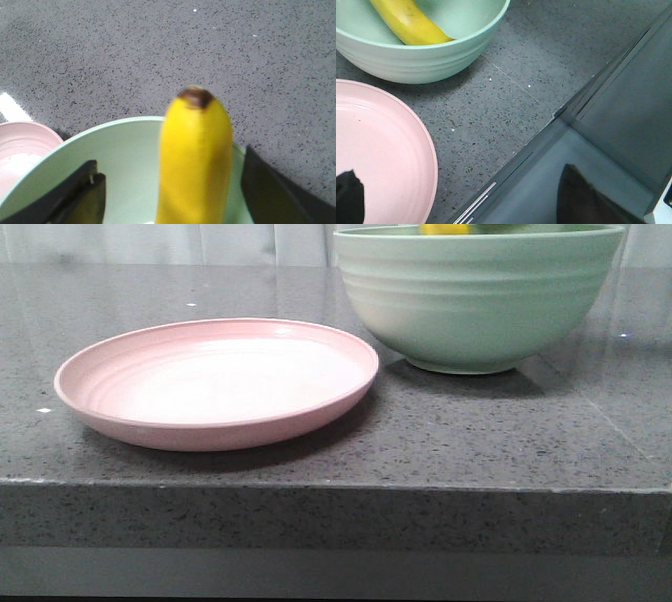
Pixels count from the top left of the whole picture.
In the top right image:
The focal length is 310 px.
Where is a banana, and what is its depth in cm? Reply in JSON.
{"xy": [407, 20], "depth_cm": 33.3}
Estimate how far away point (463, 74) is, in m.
0.378
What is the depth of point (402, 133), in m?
0.312
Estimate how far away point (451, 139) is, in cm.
32.7
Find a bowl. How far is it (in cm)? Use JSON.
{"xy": [413, 56], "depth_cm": 25.6}
